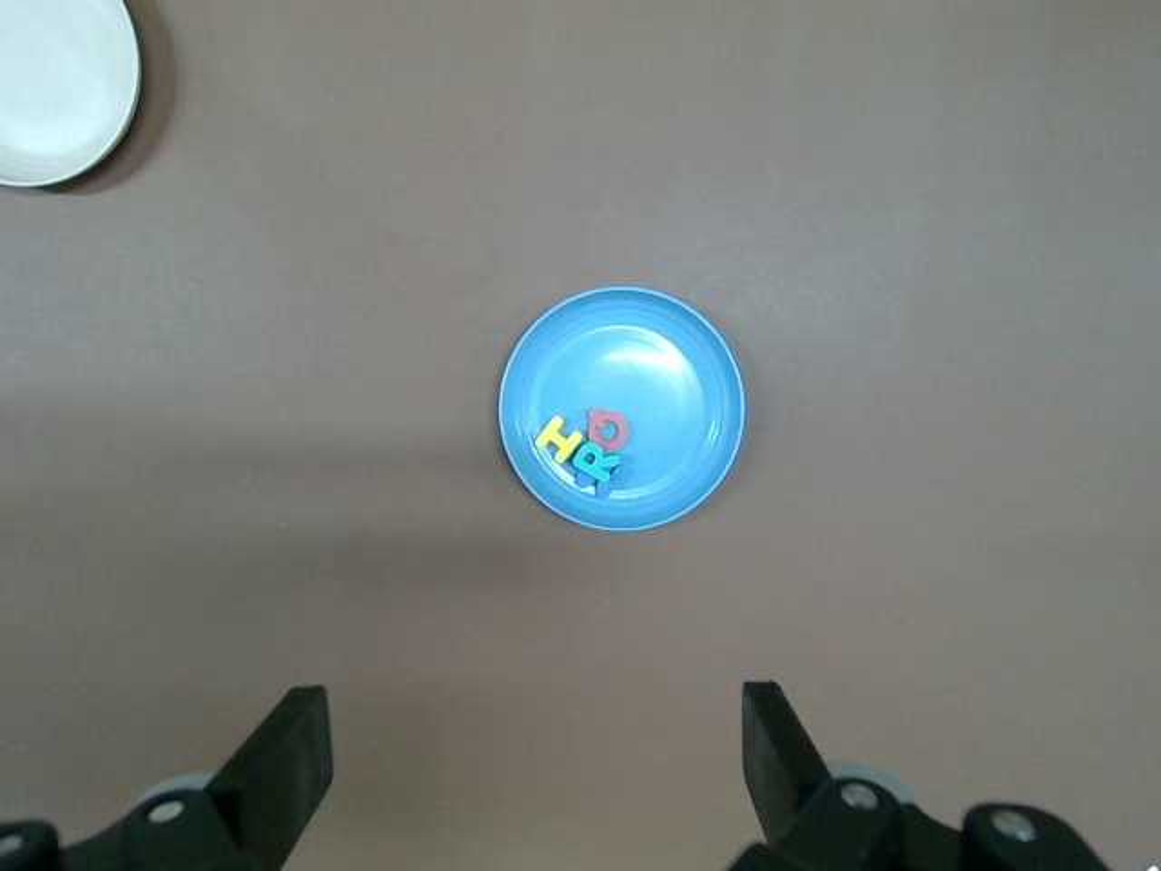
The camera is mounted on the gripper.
**Question:** Please report the distance between the lens and the cream plate at pixel <57, 82>. Report lengths in m.
**Answer:** 0.571 m

**Question:** Does the blue plate at pixel <643, 363> fit in 0.09 m of space side to side?
**Answer:** no

